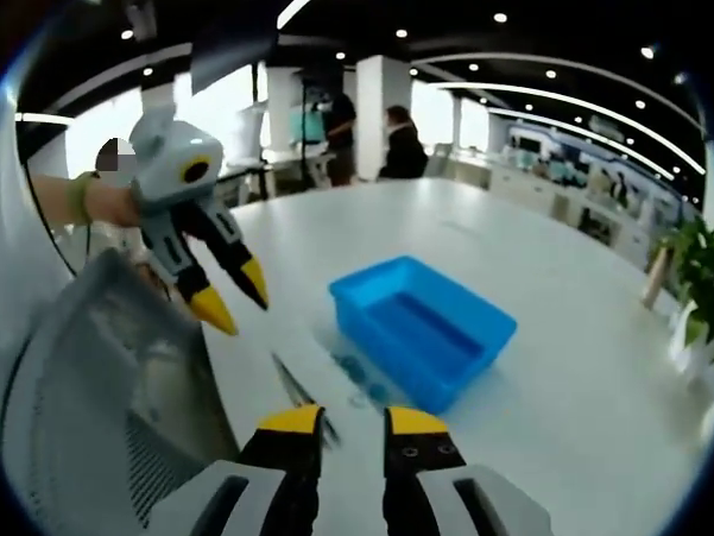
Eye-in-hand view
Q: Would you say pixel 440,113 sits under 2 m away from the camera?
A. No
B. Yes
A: A.
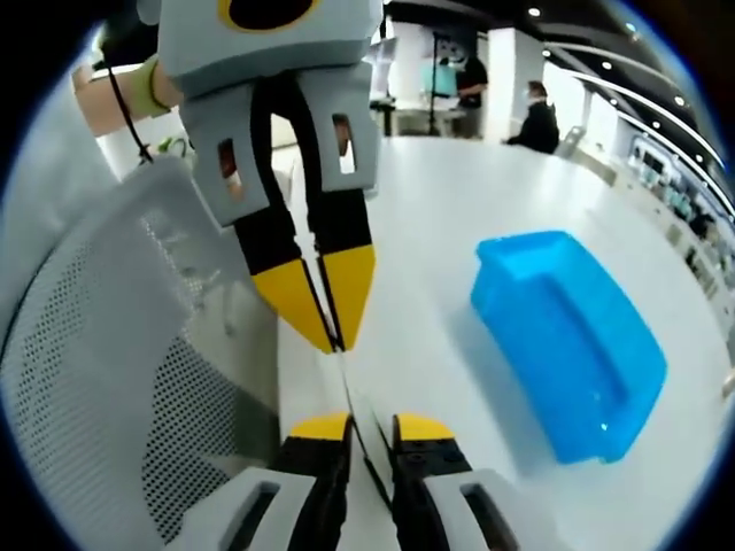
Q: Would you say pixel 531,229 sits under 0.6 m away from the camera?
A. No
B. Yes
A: B.
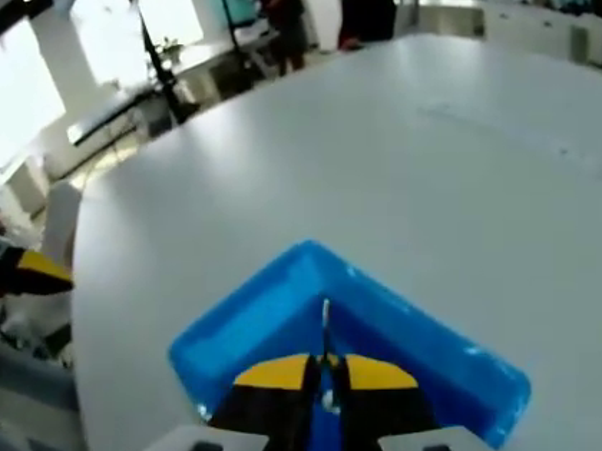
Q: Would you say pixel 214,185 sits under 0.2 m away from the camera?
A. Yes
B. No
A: B.
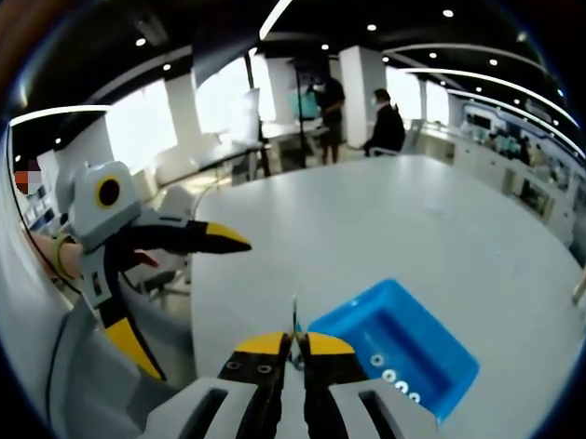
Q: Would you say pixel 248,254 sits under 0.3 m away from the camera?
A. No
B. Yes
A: A.
